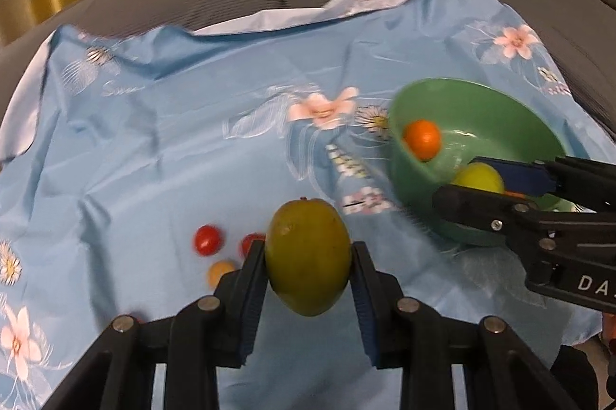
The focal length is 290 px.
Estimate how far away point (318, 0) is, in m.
0.562
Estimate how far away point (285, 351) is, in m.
0.190
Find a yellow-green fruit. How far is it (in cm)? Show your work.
Location: (307, 248)
Edges: (265, 257), (350, 257)
Apparent span = 350 - 265 = 85 px
True span ≈ 3.1 cm
Distance from the camera = focal length × true span / apparent span = 290 × 3.1 / 85 = 10.6 cm
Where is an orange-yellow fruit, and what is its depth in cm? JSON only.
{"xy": [423, 139], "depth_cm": 29.7}
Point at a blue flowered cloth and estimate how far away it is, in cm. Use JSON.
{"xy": [133, 143], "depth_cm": 31.1}
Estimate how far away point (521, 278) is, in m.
0.211
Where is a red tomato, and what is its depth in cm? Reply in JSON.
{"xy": [207, 241], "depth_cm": 24.0}
